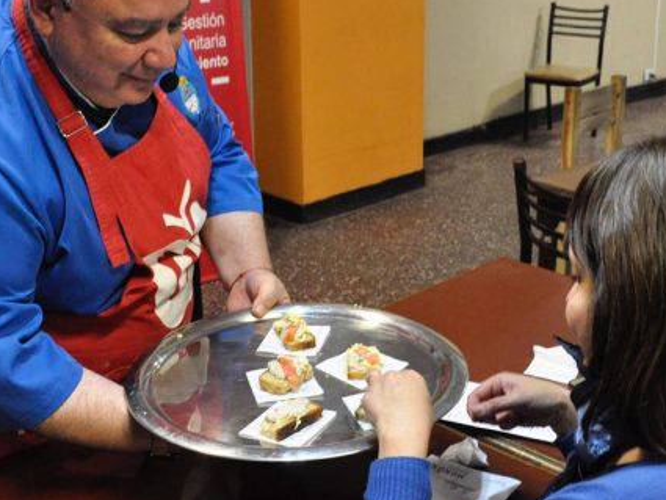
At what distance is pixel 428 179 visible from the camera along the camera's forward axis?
581cm

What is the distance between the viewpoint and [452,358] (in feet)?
5.07

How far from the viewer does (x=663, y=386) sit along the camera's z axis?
94 centimetres

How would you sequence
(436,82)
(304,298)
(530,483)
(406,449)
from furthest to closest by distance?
(436,82) → (304,298) → (530,483) → (406,449)

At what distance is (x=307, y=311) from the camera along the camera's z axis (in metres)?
1.72

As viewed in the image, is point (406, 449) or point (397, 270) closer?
point (406, 449)

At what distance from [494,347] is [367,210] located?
3.52 m

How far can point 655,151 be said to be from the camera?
986mm

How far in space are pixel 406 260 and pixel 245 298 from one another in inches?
110

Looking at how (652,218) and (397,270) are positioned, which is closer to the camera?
(652,218)

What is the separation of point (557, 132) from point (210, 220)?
17.8ft

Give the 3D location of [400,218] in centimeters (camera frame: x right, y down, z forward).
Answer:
(35, -16, 513)

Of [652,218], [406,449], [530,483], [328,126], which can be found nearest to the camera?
[652,218]

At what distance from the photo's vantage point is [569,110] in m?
3.25

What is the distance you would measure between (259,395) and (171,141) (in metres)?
0.43

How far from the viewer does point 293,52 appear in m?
4.74

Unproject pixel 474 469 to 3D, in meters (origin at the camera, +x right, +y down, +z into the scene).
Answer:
(0.20, 0.31, 1.39)

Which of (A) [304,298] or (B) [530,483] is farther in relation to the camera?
(A) [304,298]

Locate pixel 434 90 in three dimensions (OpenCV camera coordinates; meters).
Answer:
(0.64, -1.00, 6.14)

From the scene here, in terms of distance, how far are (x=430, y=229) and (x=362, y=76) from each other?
2.86 ft

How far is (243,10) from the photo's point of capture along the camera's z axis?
15.2 ft

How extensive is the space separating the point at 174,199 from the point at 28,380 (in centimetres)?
41

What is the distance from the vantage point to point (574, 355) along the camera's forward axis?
4.23 ft
